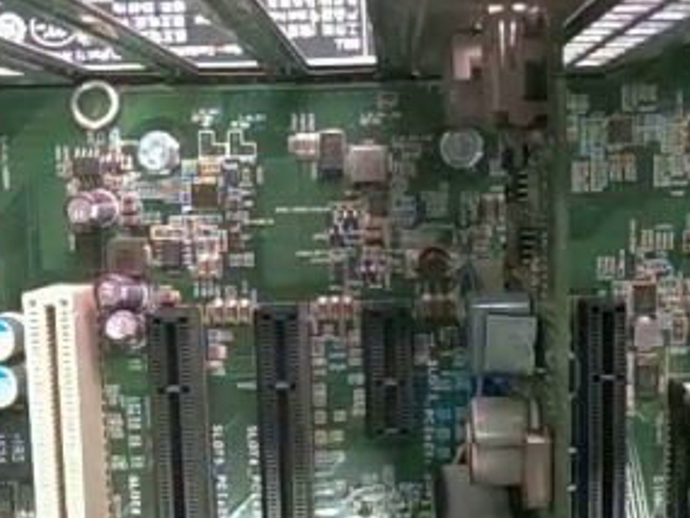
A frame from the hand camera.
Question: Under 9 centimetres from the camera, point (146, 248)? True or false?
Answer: False.

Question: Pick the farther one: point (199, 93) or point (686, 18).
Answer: Point (199, 93).

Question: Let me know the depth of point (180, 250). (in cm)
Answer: Roughly 18.8 centimetres.

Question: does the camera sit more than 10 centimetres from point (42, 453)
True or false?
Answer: True.

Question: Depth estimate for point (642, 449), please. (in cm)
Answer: Roughly 18.5 centimetres.

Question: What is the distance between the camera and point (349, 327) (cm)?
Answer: Roughly 18.7 centimetres.

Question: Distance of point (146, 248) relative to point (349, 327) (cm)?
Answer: Roughly 4.2 centimetres.

